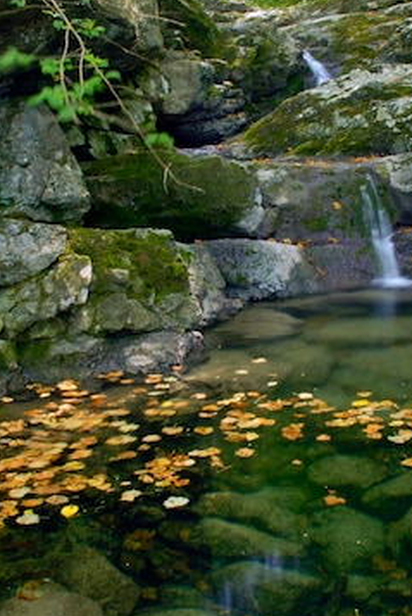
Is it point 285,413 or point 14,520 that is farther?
point 285,413

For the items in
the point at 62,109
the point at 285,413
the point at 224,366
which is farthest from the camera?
the point at 224,366

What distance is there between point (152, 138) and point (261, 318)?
20.0 ft

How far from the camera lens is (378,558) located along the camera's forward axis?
10.7 feet

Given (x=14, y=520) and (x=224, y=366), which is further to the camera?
(x=224, y=366)

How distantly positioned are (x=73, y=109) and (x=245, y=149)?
460 inches

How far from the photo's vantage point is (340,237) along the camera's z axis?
1006cm

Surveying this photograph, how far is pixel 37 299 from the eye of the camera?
634cm

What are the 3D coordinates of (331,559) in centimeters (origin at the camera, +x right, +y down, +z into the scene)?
(66, 130, 331)

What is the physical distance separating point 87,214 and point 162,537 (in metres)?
5.50

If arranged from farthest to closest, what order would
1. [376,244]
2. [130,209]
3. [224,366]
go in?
[376,244] → [130,209] → [224,366]

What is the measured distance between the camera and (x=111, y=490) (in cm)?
400

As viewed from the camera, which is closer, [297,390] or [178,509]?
[178,509]

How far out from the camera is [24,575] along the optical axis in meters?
3.24

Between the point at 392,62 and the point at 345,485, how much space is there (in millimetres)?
13294

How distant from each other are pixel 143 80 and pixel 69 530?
801 cm

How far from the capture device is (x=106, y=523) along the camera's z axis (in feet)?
12.1

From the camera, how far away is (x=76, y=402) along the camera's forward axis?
5.58 m

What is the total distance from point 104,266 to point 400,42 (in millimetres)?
11570

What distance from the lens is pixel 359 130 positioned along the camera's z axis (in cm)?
1220

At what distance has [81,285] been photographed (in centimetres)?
654

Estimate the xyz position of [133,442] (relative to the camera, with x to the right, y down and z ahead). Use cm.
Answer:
(-52, 97, 468)

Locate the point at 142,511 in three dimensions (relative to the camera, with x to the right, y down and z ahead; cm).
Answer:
(-37, 118, 378)
